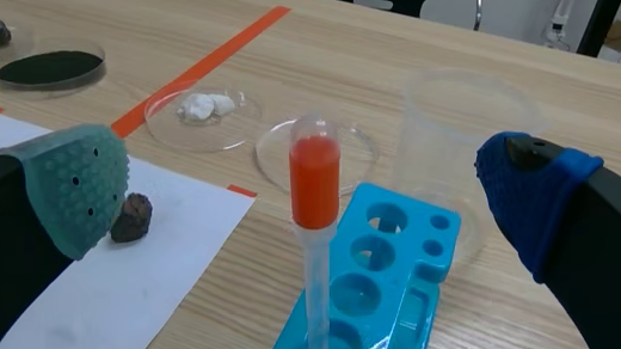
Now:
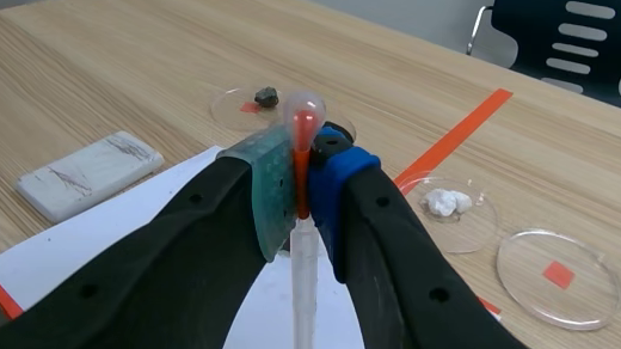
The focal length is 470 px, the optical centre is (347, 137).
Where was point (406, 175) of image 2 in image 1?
[166, 89]
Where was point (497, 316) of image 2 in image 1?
[252, 199]
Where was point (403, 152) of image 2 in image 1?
[165, 70]
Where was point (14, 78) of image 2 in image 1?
out of view
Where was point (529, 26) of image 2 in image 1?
out of view
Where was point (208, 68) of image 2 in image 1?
out of view
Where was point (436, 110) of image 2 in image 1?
[207, 30]
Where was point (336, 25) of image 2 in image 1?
out of view
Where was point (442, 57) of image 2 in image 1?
out of view
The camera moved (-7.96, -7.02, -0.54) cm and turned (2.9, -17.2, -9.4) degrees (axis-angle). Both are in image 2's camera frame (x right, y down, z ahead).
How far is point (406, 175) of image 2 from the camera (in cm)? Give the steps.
Match in image 1: (166, 89)
Lens distortion: small
Corrected for the turn = (166, 89) rotated by (-2.9, 17.2, 9.4) degrees = (323, 99)
Parallax in x = 323 - 406 = -83 px
Pixels from centre = 323 - 347 = -24 px
Depth = (focal length · move right - pixels from centre · move ahead) / parallax = (470 · (-7.96) - (-24) · (-0.54)) / (-83) = (-3741.2 - 12.96) / (-83) = -3754.16 / (-83) = 45.2 cm
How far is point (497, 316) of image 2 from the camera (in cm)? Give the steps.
Match in image 1: (252, 199)
Lens distortion: small
Corrected for the turn = (252, 199) rotated by (-2.9, 17.2, 9.4) degrees = (383, 217)
Parallax in x = 383 - 497 = -114 px
Pixels from centre = 383 - 347 = 36 px
Depth = (focal length · move right - pixels from centre · move ahead) / parallax = (470 · (-7.96) - 36 · (-0.54)) / (-114) = (-3741.2 - (-19.44)) / (-114) = -3721.76 / (-114) = 32.6 cm
